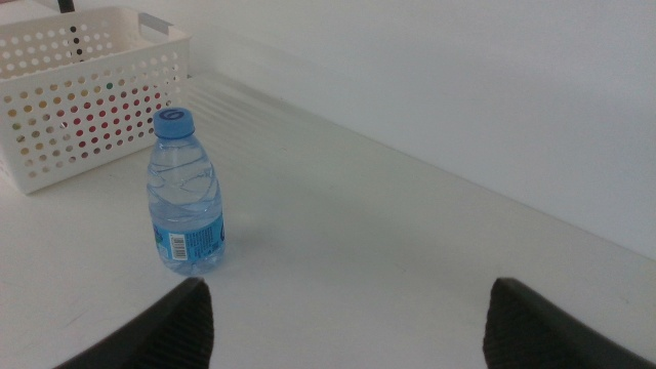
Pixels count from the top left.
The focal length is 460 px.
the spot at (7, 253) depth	0.470 meters
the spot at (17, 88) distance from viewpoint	0.471 meters
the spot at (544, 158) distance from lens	0.571 meters
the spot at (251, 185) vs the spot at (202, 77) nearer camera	The spot at (251, 185)
